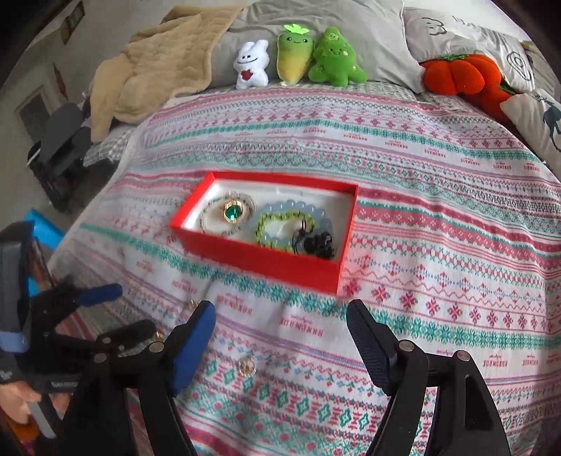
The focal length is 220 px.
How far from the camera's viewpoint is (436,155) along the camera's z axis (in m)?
0.26

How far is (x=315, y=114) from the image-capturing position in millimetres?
340

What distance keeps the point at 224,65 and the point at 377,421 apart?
0.92 m

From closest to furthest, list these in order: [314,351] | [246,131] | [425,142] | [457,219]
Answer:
[314,351], [457,219], [425,142], [246,131]

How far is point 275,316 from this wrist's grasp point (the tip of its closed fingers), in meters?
0.07

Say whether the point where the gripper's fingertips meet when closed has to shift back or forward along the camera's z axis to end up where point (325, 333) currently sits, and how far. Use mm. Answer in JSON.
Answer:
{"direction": "forward", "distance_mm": 43}

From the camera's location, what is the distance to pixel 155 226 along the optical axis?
0.27 metres

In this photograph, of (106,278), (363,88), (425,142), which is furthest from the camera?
(363,88)

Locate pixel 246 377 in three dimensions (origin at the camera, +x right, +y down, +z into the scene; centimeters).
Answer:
(-3.1, 11.5, 16.4)

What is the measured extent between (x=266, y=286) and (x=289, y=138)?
0.26 meters

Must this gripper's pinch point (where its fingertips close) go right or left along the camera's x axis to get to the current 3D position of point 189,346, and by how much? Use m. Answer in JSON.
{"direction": "left", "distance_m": 0.039}

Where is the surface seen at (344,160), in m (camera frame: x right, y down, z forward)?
(0.090, -0.123, 0.281)

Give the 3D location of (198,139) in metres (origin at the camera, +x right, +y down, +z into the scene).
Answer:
(-0.182, -0.235, 0.408)

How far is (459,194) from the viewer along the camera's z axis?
0.22m

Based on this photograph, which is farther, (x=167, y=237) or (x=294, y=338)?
(x=167, y=237)

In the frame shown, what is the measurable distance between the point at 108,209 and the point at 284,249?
0.40 meters

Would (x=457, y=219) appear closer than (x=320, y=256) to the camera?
No

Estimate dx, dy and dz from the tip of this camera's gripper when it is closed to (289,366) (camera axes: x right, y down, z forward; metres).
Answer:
(0.005, 0.063, 0.032)

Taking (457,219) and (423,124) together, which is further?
(423,124)

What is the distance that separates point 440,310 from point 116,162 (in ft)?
3.44

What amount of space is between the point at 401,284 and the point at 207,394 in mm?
202

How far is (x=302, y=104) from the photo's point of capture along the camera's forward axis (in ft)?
1.18

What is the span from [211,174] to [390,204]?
0.22 metres

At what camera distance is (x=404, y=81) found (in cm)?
46.1

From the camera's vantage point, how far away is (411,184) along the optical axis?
243 mm

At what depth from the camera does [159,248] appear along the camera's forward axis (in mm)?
244

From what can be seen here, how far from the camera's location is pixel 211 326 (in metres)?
0.10
